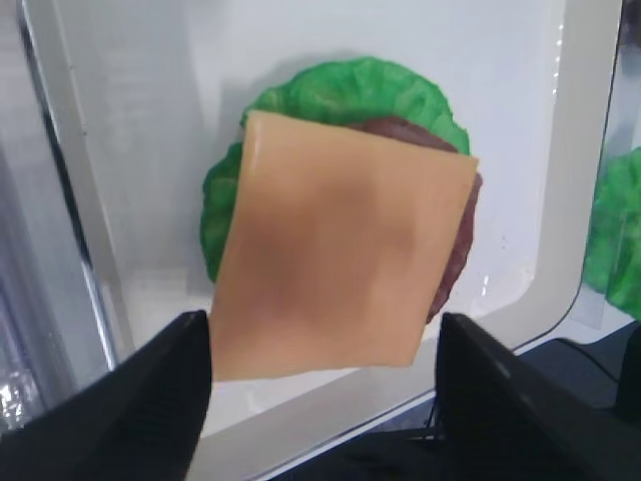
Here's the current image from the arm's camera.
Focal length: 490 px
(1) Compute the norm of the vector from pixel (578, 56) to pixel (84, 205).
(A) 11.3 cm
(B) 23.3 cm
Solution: (B) 23.3 cm
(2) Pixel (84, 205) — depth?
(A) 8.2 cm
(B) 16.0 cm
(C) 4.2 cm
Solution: (B) 16.0 cm
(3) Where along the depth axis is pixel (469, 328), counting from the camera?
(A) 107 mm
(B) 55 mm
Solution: (A) 107 mm
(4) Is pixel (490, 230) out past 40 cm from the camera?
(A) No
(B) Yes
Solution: (A) No
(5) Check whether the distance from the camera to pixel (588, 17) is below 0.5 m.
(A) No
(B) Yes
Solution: (B) Yes
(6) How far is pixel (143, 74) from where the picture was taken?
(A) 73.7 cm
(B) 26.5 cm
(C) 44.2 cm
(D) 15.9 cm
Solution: (D) 15.9 cm
